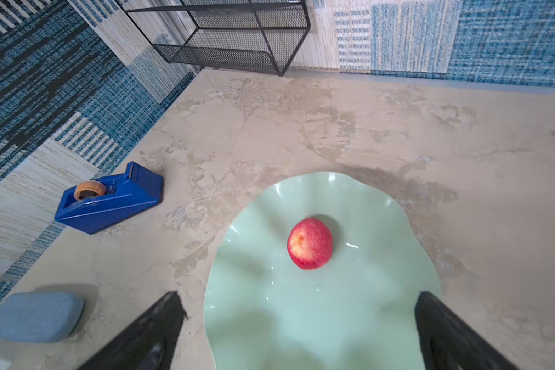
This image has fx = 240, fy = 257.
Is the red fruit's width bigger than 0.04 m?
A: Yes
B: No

A

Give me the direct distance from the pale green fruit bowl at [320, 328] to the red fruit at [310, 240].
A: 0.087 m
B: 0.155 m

A

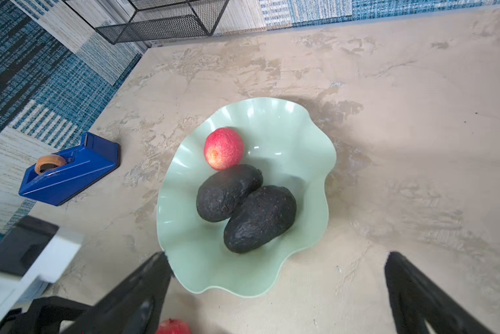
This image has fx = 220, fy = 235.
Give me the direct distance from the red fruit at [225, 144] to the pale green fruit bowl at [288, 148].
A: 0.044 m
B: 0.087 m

B

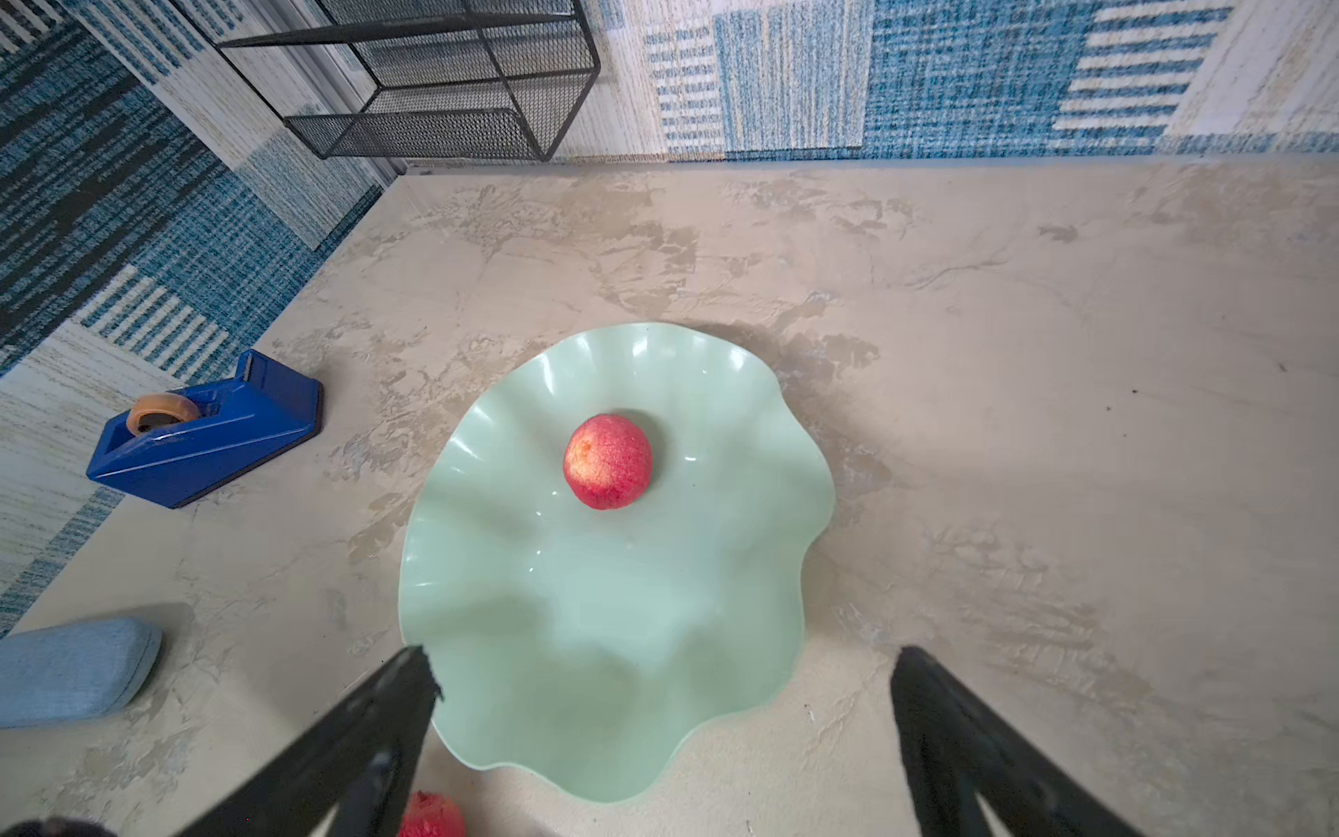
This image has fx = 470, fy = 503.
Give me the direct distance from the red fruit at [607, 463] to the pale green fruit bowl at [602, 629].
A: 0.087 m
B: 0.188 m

A

